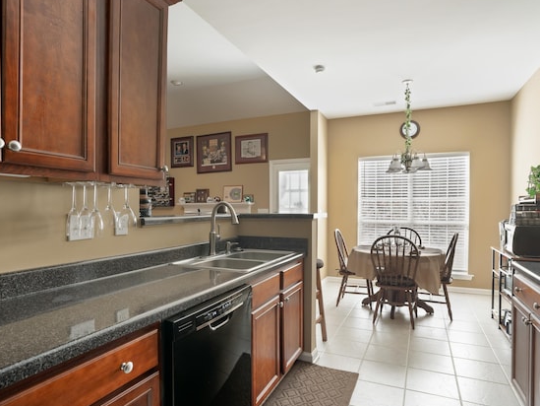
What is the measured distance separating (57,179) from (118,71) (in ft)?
1.81

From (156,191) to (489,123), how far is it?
5707 mm

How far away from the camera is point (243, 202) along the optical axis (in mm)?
5438

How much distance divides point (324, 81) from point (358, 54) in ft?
2.34

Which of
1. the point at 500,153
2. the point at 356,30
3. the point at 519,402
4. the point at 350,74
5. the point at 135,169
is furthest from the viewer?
the point at 500,153

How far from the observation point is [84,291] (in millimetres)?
1418

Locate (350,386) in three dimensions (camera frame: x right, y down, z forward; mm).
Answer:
(589, 1337, 2333)

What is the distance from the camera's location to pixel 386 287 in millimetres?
3530

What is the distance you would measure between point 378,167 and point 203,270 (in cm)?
418

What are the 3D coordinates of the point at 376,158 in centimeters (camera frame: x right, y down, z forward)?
(175, -74, 528)

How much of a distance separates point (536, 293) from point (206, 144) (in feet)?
17.0

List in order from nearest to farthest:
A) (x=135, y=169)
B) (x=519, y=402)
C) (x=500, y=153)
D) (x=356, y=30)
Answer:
(x=135, y=169)
(x=519, y=402)
(x=356, y=30)
(x=500, y=153)

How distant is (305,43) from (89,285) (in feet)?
8.89

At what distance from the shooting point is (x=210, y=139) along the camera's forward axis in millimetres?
5850

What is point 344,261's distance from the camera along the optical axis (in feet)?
14.4

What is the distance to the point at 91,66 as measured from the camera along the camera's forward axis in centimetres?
133

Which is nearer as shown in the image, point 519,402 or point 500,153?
point 519,402

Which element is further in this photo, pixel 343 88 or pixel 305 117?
pixel 305 117

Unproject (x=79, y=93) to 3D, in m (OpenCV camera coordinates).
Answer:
(-0.76, -0.44, 1.29)

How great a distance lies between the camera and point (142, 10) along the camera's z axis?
1.60 metres

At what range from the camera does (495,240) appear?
4646 millimetres

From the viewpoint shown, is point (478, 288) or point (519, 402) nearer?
point (519, 402)

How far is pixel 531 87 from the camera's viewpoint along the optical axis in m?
3.76
